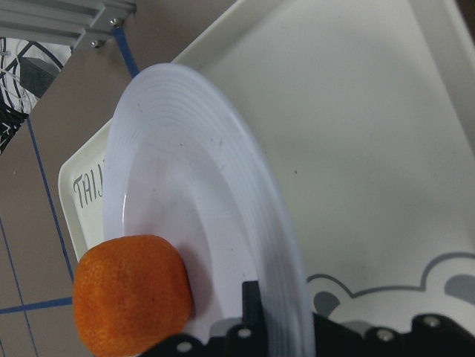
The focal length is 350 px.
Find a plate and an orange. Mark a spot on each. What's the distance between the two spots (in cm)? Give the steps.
Plate: pixel (188, 180), depth ≈ 24.6 cm
Orange: pixel (132, 294), depth ≈ 25.3 cm
Gap across the image ≈ 9.3 cm
Depth gap = 25.3 - 24.6 = 0.7 cm
Straight-line distance = √(gap across the image² + depth gap²) = √(9.3² + 0.7²) = 9.3 cm
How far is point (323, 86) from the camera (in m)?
0.17
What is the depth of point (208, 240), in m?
0.24
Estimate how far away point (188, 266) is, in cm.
26.7
